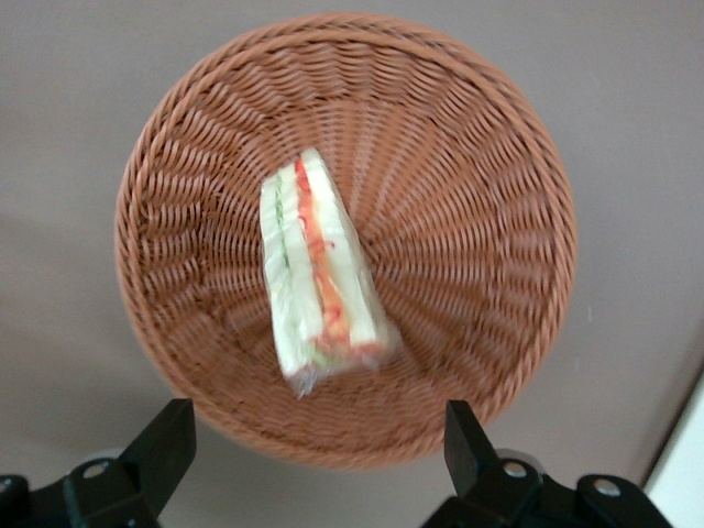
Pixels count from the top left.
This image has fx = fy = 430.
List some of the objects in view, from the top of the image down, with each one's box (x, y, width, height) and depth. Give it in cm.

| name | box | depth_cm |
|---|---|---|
| brown wicker basket | [117, 13, 458, 456] | 30.0 |
| wrapped sandwich | [260, 150, 139, 245] | 20.6 |

